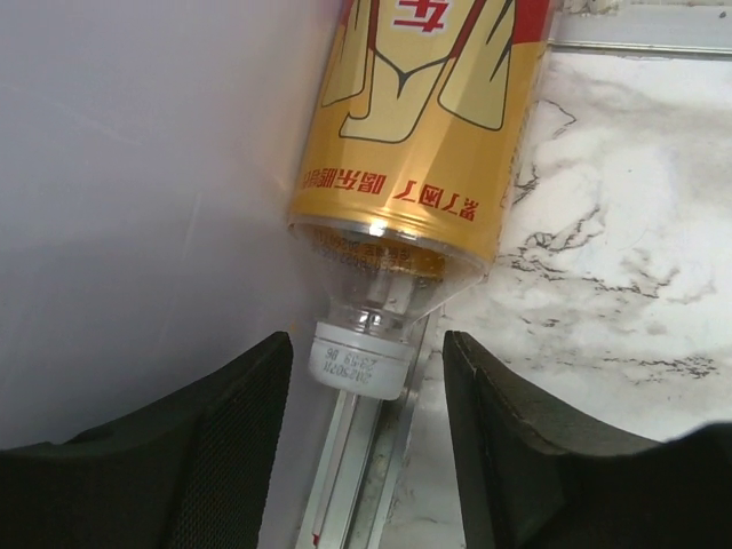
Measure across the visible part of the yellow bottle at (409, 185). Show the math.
True size ≈ 6.0 cm
Edges: (304, 158), (504, 210)
Size in the image = sqrt((504 - 304)^2 + (210 - 158)^2) = 207 px
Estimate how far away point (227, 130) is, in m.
0.129
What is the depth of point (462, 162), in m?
0.135
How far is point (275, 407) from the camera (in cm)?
11.9
